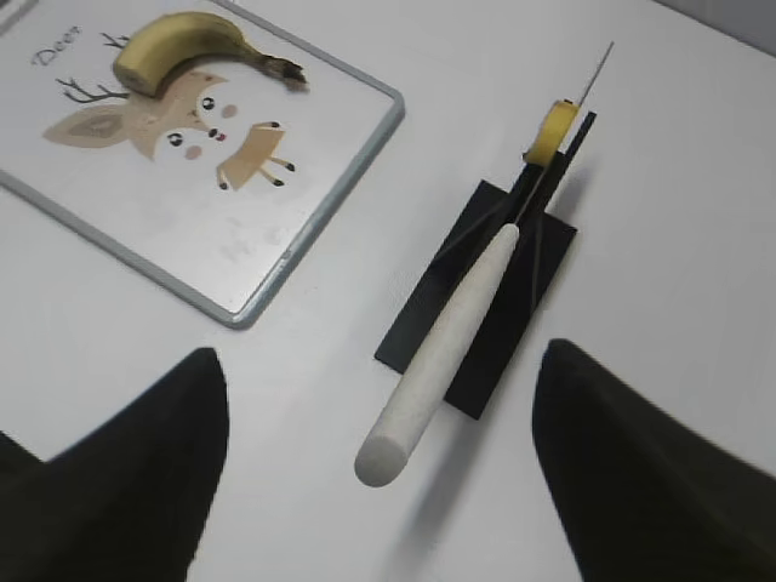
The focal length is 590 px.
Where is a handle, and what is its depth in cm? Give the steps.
Pixel: (449, 352)
Opposite edges: (366, 485), (512, 226)
Size in pixels = sqrt((512 - 366)^2 + (485 - 226)^2) = 297 px
True size ≈ 13.2 cm
Distance = focal length * true size / size in pixels = 590 * 13.2 / 297 = 26.2 cm
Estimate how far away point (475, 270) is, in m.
0.269
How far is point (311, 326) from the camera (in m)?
0.398
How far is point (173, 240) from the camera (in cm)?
41.1
